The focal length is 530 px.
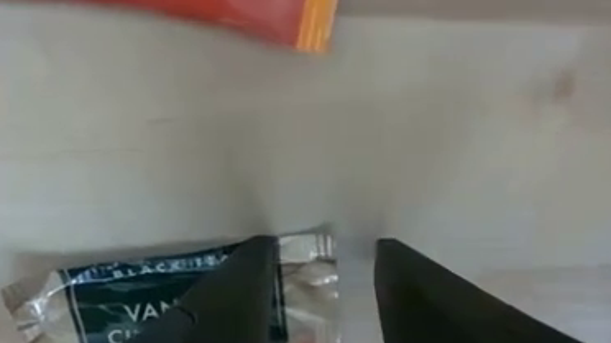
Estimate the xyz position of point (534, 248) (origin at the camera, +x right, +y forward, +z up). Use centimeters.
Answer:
(4.8, 11.7, -1.6)

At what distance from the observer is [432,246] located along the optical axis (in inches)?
4.40

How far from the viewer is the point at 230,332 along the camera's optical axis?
0.219 ft

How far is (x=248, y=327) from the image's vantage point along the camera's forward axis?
76 millimetres

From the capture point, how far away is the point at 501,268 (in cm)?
11.7

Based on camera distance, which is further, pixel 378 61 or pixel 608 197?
pixel 608 197

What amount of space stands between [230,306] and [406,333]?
0.032 metres

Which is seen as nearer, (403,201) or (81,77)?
(81,77)

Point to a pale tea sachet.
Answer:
(161, 301)

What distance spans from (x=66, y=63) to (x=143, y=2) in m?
0.017

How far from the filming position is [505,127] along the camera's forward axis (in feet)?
0.340

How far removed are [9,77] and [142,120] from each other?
0.022m

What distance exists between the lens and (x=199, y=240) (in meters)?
0.102

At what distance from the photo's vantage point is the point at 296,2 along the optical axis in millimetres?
85

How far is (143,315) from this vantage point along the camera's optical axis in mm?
104

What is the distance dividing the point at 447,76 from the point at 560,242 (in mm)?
48

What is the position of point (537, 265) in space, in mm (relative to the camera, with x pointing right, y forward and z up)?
(50, 119, -20)

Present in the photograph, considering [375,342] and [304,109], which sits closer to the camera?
[304,109]
